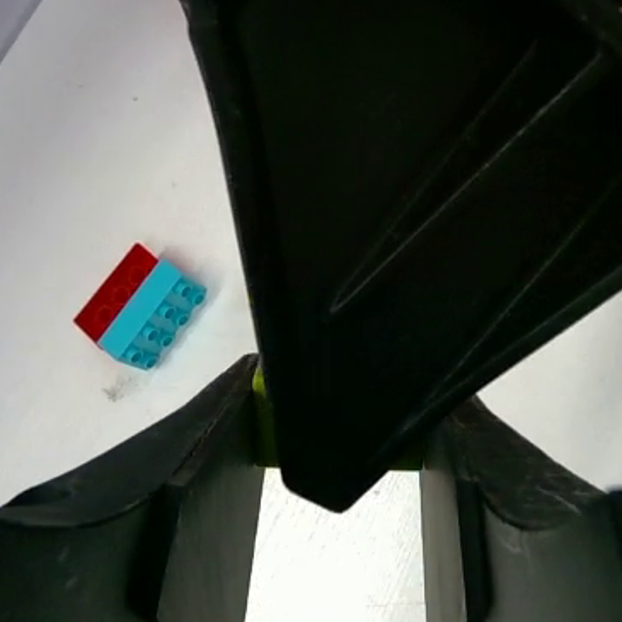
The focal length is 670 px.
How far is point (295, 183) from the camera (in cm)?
8.2
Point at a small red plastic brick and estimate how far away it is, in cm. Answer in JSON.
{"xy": [103, 307], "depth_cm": 40.8}
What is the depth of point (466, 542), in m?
0.07
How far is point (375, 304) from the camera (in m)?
0.09
